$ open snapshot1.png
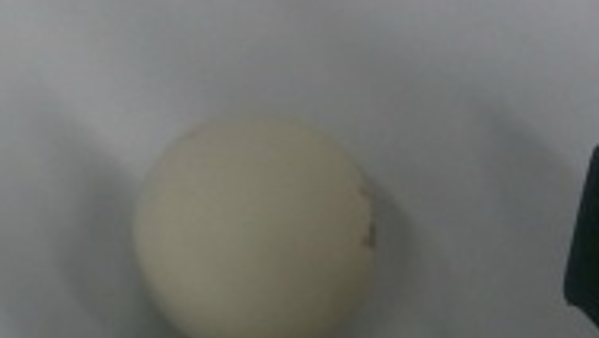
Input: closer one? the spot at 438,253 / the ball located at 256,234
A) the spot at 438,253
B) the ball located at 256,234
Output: B
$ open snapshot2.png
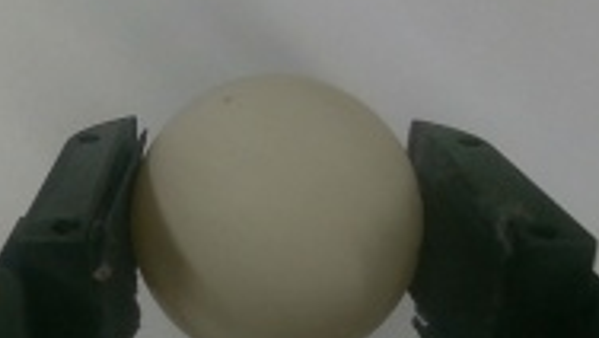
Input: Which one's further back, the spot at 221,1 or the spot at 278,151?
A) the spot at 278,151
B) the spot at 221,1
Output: B
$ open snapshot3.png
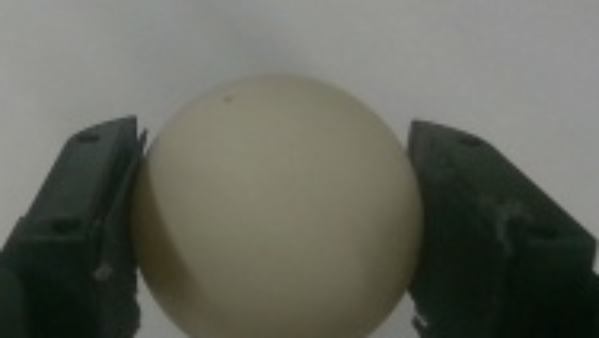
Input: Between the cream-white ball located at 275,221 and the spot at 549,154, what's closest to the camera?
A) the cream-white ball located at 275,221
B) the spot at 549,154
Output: A
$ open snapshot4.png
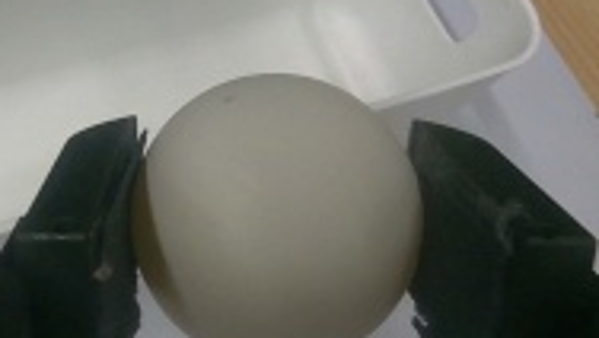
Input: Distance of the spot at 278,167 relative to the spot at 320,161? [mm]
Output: 5 mm.
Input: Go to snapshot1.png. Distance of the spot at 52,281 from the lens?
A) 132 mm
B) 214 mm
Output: A
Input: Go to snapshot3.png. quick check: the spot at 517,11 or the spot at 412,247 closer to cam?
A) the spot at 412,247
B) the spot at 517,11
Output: A
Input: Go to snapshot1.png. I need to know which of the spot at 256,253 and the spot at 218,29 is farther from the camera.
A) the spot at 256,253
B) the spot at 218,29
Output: B
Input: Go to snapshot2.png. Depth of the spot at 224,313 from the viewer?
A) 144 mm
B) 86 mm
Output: B
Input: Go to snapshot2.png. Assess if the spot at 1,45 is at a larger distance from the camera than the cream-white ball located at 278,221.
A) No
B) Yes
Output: B
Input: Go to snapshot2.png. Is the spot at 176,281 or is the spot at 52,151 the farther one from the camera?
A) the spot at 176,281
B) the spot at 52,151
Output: B
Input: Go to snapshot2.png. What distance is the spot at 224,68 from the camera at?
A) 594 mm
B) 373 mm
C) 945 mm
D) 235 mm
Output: D
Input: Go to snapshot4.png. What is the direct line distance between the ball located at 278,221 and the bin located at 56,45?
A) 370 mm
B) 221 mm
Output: B
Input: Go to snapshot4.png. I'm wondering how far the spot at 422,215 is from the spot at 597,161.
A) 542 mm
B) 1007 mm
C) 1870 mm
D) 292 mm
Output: D
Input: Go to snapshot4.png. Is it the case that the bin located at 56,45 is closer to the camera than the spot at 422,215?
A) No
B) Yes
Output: A
